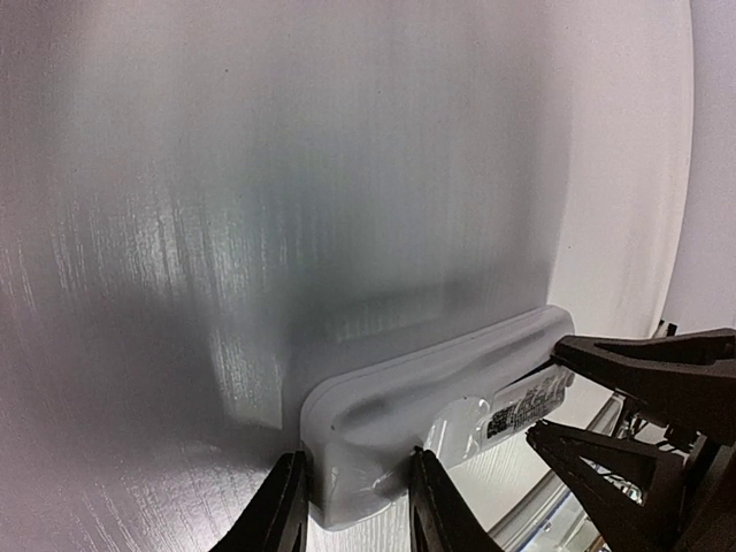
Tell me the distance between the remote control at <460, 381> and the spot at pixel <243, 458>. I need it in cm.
Around 6.0 cm.

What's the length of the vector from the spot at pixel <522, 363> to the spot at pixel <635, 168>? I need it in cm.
Looks like 20.7 cm.

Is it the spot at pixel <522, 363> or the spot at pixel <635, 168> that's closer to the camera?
That's the spot at pixel <522, 363>.

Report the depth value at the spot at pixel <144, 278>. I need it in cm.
About 6.4 cm.

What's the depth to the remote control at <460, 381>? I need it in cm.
It's about 10.1 cm away.

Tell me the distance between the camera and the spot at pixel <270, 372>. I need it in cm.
It's about 8.6 cm away.

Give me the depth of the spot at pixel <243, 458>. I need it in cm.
I'd estimate 8.7 cm.

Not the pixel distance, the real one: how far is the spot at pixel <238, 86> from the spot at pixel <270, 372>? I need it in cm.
roughly 6.1 cm

